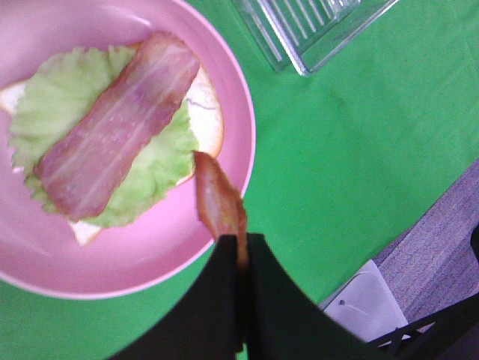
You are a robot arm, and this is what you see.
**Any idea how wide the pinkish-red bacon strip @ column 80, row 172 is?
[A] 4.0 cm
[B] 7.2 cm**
A

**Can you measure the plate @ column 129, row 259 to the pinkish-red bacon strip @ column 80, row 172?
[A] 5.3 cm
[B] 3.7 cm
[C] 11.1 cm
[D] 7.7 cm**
D

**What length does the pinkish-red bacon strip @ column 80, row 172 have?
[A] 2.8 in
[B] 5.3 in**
B

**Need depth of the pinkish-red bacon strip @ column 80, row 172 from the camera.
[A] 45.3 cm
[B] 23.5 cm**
B

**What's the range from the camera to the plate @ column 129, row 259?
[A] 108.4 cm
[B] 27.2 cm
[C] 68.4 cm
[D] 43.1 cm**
B

